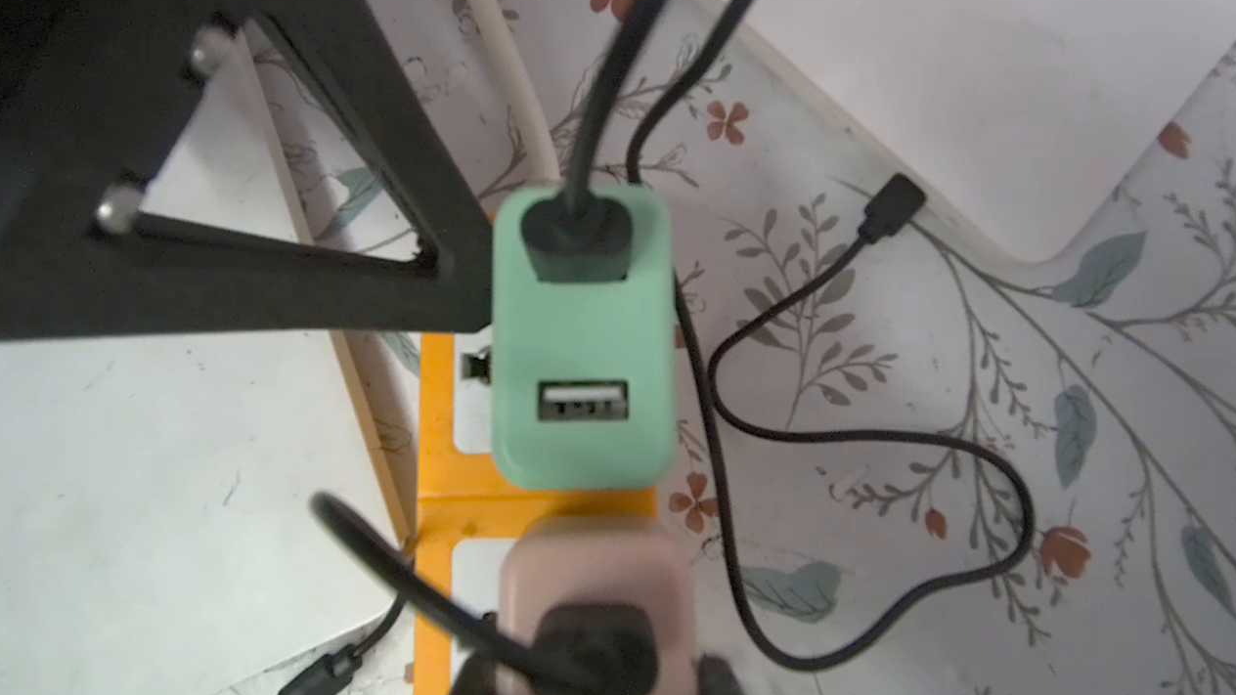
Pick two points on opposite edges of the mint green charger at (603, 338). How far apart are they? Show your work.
Actual size ≈ 2.5 cm
Opposite edges: (492, 340), (673, 337)
Size in the image = √((673 - 492)² + (340 - 337)²) = 181 px
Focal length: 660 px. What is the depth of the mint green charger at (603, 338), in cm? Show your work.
Depth = focal length · actual size / size in the image = 660 · 2.5 / 181 = 9.1 cm
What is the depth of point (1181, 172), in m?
0.171
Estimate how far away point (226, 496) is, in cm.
15.0
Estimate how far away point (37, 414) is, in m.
0.154
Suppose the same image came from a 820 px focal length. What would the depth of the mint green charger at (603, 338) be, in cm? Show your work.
Depth = focal length · actual size / size in the image = 820 · 2.5 / 181 = 11.3 cm
